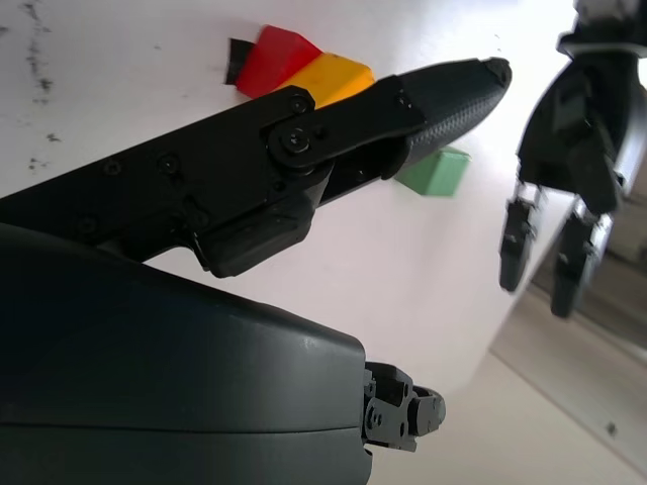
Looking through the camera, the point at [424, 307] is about 525 mm away.
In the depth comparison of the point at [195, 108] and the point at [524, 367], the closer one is the point at [195, 108].
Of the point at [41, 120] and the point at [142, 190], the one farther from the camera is the point at [41, 120].
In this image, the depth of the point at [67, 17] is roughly 203 mm.
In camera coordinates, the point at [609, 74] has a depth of 234 mm.
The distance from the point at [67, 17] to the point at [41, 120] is 57 mm.
